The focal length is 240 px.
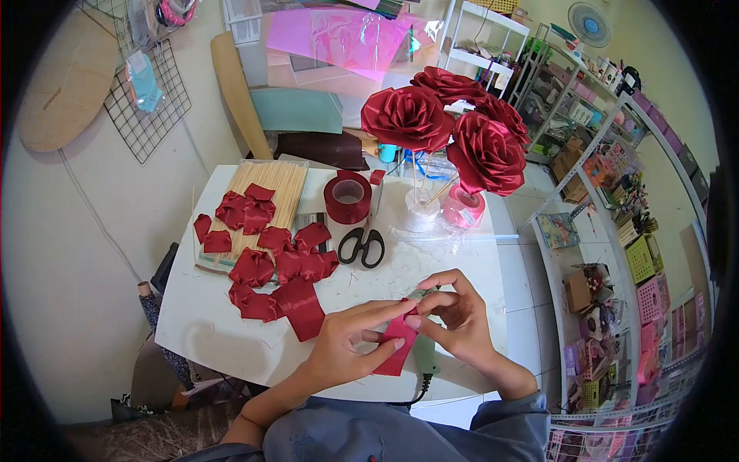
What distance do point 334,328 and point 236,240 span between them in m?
0.26

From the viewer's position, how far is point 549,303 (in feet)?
3.11

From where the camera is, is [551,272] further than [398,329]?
Yes

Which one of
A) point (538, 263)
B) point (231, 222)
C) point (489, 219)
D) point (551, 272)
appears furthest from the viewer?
point (538, 263)

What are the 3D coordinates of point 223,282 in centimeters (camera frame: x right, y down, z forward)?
(-22.6, 9.1, 32.6)

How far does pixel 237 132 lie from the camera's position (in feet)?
3.63

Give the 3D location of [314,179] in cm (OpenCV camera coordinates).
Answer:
(-9.7, -9.1, 44.9)

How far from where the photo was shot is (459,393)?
26.7 centimetres

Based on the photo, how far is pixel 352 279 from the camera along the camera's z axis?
1.158ft

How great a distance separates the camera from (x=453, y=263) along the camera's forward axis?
377 millimetres

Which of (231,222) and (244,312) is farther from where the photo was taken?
(231,222)

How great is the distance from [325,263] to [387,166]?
1160 mm

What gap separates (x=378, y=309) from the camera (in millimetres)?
201

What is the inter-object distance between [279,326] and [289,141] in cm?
129.0

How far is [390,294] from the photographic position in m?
0.34

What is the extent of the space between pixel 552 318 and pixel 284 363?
4.261 feet

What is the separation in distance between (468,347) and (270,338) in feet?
0.86

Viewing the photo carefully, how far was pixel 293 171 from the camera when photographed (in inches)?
17.02

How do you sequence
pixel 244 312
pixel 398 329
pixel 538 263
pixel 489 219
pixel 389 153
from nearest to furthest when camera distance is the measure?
pixel 398 329
pixel 244 312
pixel 489 219
pixel 538 263
pixel 389 153

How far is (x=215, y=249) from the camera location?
1.081ft

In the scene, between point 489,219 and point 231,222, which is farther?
point 489,219

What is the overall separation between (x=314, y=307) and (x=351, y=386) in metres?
0.13

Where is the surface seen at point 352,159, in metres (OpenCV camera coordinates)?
(-0.069, -0.396, 1.387)
